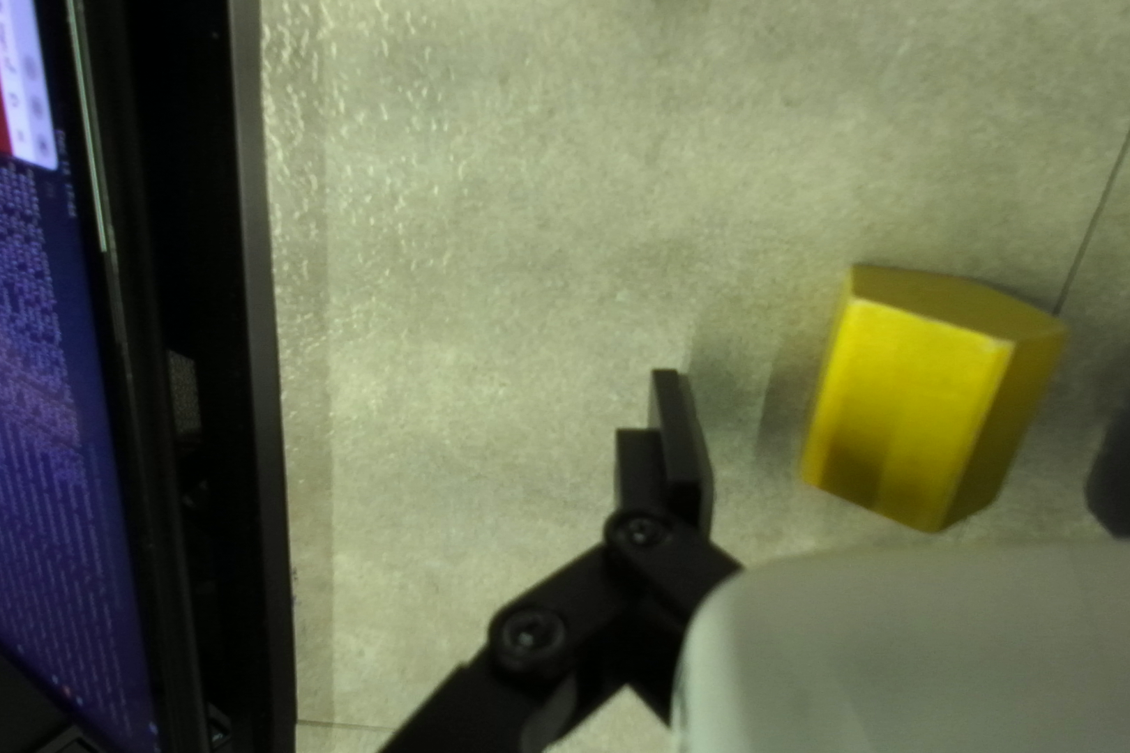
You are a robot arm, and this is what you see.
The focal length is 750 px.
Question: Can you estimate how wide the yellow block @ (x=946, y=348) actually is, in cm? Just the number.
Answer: 4.0

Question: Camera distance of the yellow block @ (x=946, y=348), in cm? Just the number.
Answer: 12.9

